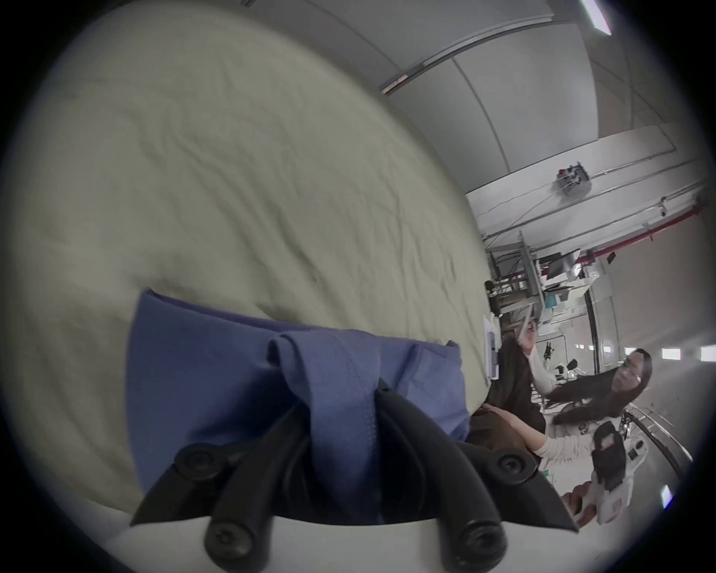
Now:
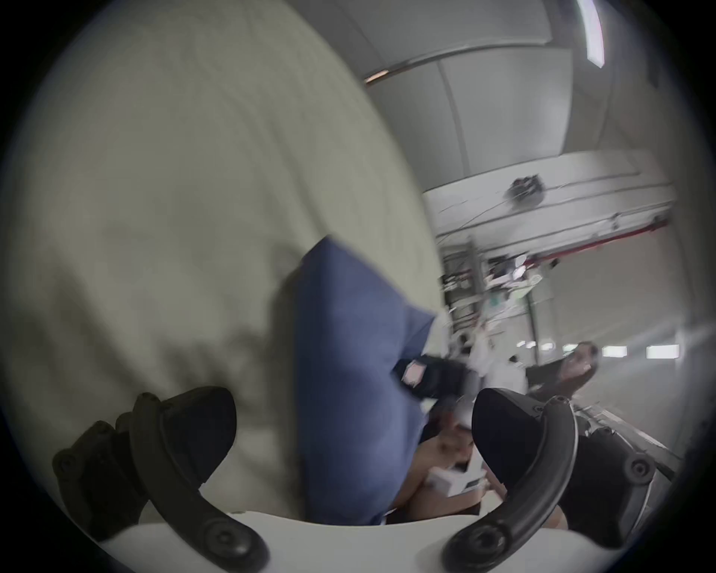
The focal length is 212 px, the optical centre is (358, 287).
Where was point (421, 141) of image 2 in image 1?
[453, 140]
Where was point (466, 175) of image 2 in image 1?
[506, 170]
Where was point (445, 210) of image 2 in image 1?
[493, 210]
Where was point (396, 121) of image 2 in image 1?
[422, 123]
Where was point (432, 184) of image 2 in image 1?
[475, 184]
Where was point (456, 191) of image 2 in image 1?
[502, 188]
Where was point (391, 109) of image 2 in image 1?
[414, 112]
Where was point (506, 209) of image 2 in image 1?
[555, 203]
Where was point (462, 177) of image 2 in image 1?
[502, 172]
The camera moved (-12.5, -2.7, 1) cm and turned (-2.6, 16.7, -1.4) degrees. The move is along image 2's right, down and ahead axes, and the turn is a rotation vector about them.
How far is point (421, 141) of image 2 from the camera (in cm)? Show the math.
Match in image 1: (453, 140)
Lens distortion: too large to triangulate
Depth by eye ≈ 129.2 cm
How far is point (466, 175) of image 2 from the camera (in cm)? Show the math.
Match in image 1: (506, 170)
Lens distortion: too large to triangulate
Depth by eye ≈ 162.5 cm
